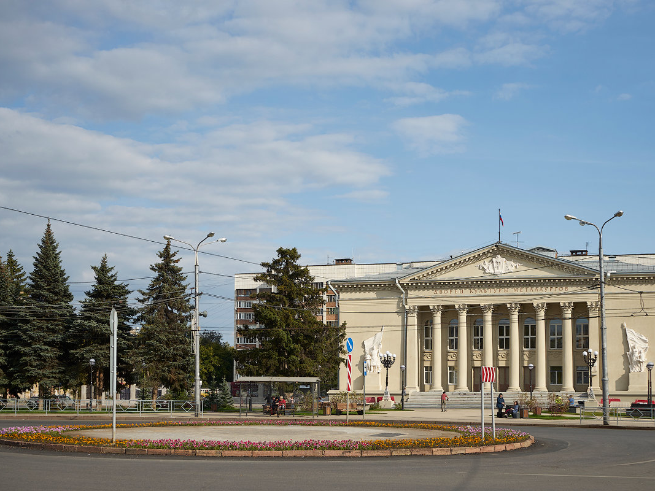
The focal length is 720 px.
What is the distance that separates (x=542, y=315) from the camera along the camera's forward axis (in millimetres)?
62786

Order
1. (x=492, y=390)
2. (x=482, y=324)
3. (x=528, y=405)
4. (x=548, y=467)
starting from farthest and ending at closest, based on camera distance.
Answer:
(x=482, y=324) > (x=528, y=405) > (x=492, y=390) > (x=548, y=467)

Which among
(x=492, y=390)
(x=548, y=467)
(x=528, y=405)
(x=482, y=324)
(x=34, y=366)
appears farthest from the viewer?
(x=482, y=324)

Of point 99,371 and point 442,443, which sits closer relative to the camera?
point 442,443

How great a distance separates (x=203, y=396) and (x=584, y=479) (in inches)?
2094

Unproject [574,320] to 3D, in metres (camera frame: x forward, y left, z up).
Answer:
(63.44, -22.02, -6.64)

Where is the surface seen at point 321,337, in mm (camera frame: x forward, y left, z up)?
(61241, 519, -7834)

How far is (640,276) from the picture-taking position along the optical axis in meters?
59.7

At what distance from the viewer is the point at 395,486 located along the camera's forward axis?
42.5 ft

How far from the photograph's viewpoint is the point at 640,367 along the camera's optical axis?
2311 inches

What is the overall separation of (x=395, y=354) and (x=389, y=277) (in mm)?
7343

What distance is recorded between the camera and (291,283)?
2358 inches

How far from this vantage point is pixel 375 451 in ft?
60.4

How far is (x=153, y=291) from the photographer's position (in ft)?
209

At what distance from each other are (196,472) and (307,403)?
31.9 metres

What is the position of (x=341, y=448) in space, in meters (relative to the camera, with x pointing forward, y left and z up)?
(18.48, -0.35, -5.24)

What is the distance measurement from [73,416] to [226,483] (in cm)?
3086

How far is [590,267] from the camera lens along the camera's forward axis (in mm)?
61648

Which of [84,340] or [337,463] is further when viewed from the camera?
[84,340]

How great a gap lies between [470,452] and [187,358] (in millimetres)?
46375

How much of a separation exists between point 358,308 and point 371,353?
4462mm

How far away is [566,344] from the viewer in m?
62.0
